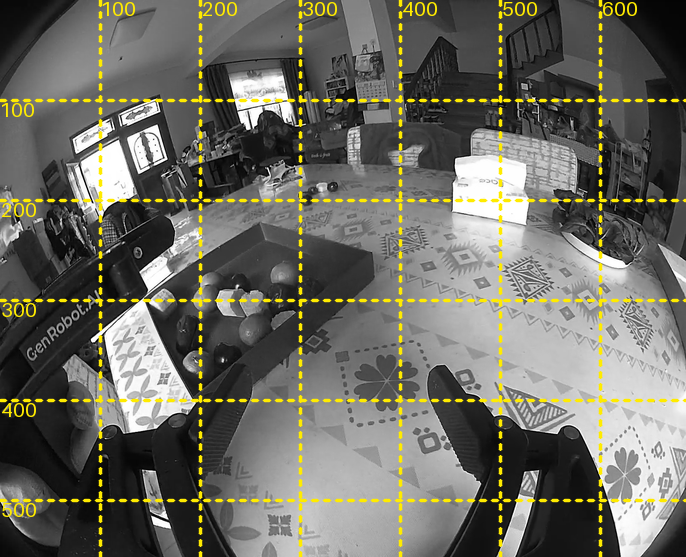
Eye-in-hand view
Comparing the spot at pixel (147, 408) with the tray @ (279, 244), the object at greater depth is the tray @ (279, 244).
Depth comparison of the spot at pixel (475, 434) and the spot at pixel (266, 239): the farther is the spot at pixel (266, 239).
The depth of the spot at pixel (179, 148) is 395 centimeters.
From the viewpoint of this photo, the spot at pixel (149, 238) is 10 centimeters away.
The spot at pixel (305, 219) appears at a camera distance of 49 centimeters.
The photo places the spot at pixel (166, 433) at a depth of 6 centimeters.
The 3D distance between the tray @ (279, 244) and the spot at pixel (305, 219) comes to 10 centimeters.
